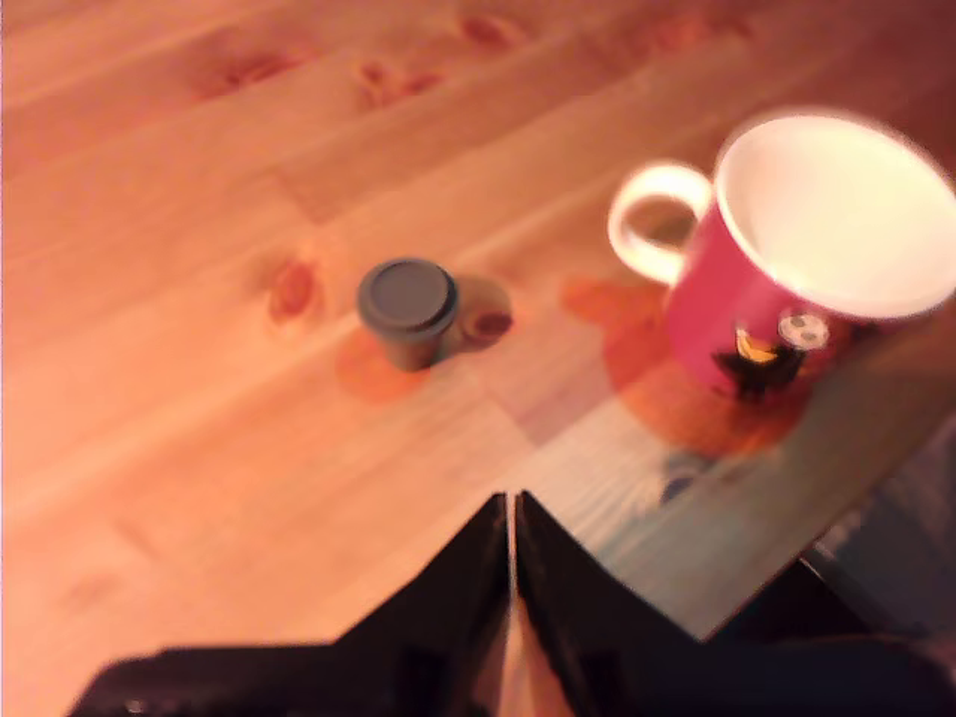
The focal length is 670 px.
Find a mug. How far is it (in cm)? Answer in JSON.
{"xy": [822, 245], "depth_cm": 27.1}
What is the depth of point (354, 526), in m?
0.241
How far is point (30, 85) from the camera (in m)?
0.324
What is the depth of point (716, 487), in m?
0.258
